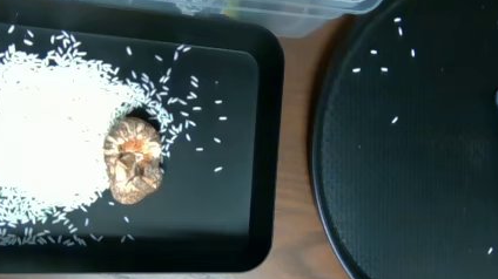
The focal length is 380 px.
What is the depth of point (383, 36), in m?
0.340
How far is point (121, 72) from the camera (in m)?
0.296
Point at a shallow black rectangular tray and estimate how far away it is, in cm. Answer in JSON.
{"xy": [202, 224], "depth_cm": 32.3}
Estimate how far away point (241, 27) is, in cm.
28.7
